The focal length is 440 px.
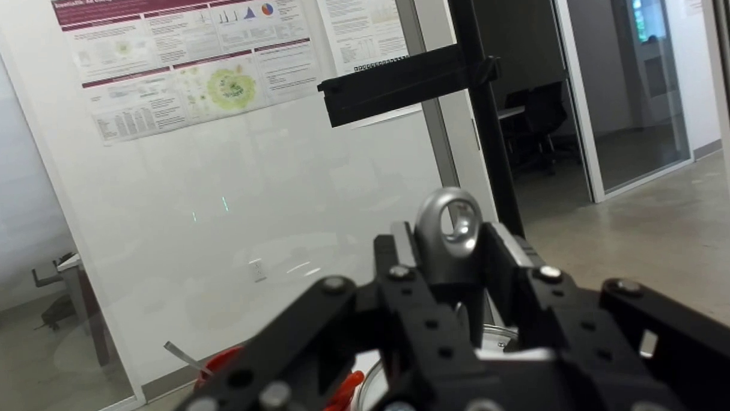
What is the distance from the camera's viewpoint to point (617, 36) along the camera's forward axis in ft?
13.992

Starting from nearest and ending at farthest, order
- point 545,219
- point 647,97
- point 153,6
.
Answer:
1. point 153,6
2. point 545,219
3. point 647,97

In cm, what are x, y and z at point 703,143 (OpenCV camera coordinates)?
(347.2, -63.3, 453.3)

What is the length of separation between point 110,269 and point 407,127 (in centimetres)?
192.3

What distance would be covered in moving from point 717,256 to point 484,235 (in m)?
3.004

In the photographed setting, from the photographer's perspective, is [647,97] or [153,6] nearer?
[153,6]

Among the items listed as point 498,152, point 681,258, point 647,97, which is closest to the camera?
point 498,152

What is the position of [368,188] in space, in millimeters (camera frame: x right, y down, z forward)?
(19, -108, 2851)

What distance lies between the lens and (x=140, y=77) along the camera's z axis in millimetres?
2274

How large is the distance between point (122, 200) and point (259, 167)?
28.71 inches

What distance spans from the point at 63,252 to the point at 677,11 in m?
5.359

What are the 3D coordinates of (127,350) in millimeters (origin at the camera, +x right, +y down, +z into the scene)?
(-1293, 789, 2407)

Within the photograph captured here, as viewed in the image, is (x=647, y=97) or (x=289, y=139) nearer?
(x=289, y=139)

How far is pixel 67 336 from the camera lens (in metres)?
2.337

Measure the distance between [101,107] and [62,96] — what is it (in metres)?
0.170

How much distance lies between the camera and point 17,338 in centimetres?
224.7

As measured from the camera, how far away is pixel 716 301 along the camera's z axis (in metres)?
2.063

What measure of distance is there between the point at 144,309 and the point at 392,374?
2649 mm

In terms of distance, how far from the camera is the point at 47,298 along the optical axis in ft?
7.487

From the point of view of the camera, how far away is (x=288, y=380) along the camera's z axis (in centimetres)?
9.0

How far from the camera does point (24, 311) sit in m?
2.248

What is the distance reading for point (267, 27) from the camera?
251.2cm

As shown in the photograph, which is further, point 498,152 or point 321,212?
point 321,212
